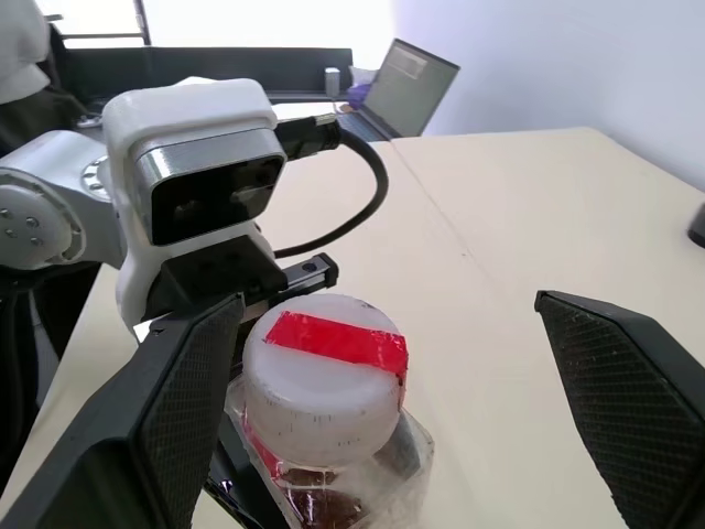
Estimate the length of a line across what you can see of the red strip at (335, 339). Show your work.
Actual span ~ 3.2 cm
Edges: (277, 321), (407, 362)
Span in pixels = sqrt((407 - 277)**2 + (362 - 321)**2) = 136 px
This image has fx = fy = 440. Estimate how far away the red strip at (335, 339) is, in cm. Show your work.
Depth = focal length * actual span / span in pixels = 440 * 3.2 / 136 = 10.4 cm
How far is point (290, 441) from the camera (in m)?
0.093
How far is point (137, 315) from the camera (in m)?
0.168
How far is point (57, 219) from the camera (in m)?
0.205
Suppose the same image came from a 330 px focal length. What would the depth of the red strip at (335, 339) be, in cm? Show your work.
Depth = focal length * actual span / span in pixels = 330 * 3.2 / 136 = 7.8 cm
